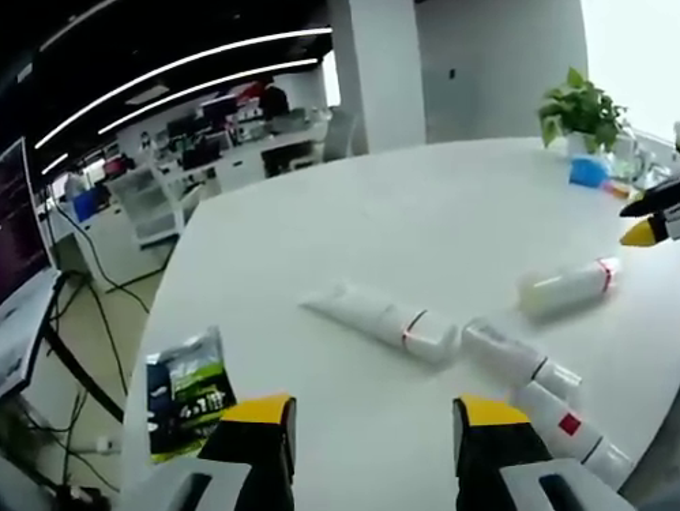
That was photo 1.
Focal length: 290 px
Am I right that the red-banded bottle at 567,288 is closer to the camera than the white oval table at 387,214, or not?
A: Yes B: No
A: Yes
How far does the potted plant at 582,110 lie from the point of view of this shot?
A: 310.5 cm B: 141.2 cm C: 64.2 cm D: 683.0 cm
C: 64.2 cm
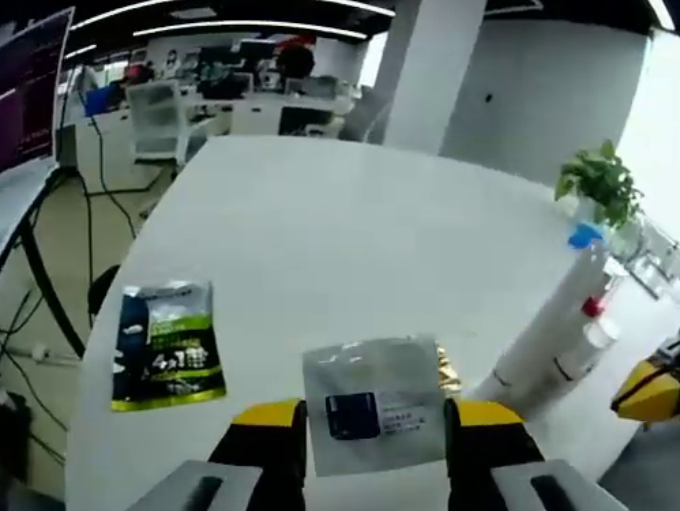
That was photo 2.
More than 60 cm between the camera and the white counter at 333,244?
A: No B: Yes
A: No
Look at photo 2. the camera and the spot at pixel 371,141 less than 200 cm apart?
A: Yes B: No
B: No
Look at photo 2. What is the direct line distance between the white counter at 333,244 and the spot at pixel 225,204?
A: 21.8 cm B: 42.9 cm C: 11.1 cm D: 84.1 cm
A: 21.8 cm
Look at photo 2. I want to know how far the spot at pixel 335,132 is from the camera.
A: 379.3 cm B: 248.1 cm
B: 248.1 cm
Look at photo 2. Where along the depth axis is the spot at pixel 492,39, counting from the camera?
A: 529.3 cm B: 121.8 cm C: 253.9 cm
C: 253.9 cm
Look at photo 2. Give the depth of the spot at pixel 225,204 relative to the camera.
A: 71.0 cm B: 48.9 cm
B: 48.9 cm
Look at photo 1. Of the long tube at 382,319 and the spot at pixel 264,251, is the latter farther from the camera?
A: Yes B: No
A: Yes
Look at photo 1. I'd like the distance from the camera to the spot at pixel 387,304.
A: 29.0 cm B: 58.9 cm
A: 29.0 cm
